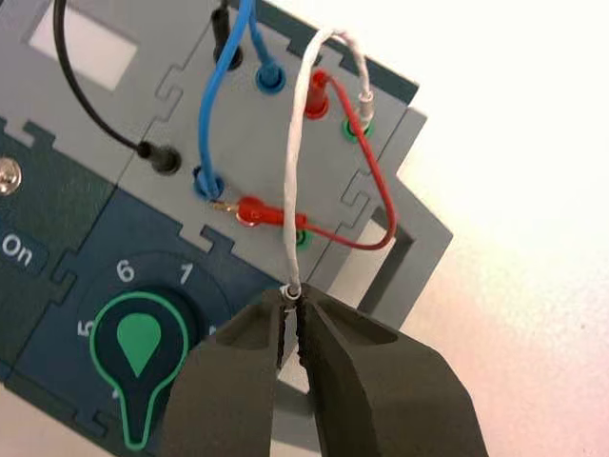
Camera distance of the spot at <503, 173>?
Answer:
28.7 cm
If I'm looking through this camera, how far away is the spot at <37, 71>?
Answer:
18.2 cm
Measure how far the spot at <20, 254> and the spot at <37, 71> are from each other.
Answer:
8.9 cm
